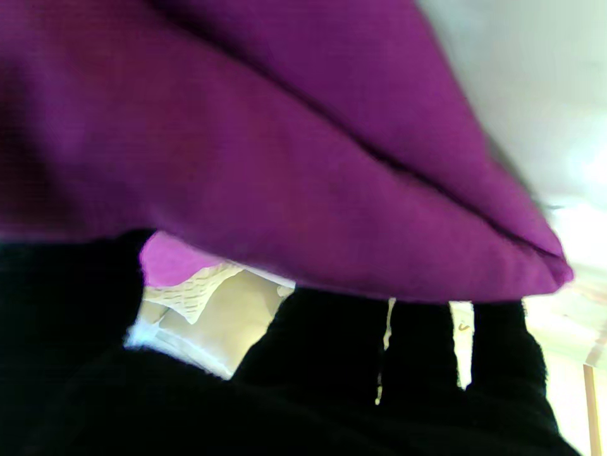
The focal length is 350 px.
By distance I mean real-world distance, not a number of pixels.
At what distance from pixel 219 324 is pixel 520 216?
0.819 metres

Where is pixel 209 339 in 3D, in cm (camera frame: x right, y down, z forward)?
(-20.9, 25.0, 80.2)

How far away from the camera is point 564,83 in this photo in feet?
0.168

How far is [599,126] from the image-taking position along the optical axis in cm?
5.6

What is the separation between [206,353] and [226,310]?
0.370 ft

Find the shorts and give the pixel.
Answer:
(239, 158)

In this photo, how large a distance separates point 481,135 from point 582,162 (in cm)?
2.2

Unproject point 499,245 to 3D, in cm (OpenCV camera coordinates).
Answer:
(4.6, 0.4, 7.7)

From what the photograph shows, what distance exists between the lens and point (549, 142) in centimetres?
6.5

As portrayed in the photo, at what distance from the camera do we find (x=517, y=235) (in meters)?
0.081

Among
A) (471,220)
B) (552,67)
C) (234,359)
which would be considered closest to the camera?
(552,67)

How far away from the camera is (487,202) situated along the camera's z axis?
0.074 m

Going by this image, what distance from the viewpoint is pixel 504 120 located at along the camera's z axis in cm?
6.3

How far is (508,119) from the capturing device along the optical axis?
63 mm

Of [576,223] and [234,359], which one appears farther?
[234,359]

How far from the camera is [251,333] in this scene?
0.764 metres

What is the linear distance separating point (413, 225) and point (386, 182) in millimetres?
11

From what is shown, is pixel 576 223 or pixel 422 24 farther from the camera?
pixel 576 223
